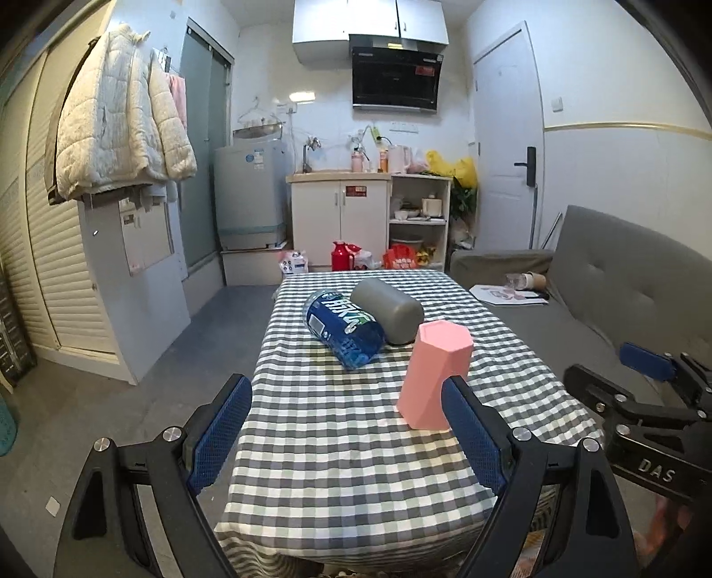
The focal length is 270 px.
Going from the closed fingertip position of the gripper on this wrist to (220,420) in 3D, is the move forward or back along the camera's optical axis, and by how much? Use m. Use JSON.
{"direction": "back", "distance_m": 0.050}

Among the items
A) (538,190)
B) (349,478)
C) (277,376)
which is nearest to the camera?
(349,478)

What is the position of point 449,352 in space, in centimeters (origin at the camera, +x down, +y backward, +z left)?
(3.9, -21.0, -8.5)

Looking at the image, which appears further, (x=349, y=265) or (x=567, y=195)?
(x=349, y=265)

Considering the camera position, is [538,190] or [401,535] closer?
[401,535]

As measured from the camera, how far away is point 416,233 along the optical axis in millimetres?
2178

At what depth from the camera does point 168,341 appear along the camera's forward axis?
1.251 metres

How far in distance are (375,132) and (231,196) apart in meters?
1.306

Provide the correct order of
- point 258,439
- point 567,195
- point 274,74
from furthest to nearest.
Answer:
point 274,74 → point 567,195 → point 258,439

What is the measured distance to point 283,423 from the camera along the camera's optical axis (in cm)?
25.6

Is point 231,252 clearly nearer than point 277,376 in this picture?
No

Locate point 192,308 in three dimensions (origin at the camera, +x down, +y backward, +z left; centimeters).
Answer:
(2.4, -157.3, 99.0)

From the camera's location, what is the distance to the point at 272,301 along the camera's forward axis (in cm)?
176.2

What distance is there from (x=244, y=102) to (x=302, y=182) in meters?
1.114

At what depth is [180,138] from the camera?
82.4 cm

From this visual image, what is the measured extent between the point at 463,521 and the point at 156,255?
60.07 inches

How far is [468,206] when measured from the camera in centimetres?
200.3

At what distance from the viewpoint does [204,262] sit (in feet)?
5.714

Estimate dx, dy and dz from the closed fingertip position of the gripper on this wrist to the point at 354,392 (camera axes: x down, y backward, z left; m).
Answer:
(0.065, -0.168, -0.010)

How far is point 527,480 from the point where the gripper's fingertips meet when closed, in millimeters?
96

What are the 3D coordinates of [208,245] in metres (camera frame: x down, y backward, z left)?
(-0.441, -1.824, 1.014)

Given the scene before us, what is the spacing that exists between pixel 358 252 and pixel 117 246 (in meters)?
1.472

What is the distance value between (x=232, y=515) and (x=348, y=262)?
5.344 ft

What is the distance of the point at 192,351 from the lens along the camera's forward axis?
4.040ft

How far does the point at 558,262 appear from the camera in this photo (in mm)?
982

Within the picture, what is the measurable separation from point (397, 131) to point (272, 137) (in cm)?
107.0

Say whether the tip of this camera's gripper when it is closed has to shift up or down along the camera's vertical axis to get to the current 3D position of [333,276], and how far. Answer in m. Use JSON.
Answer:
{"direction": "up", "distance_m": 0.102}
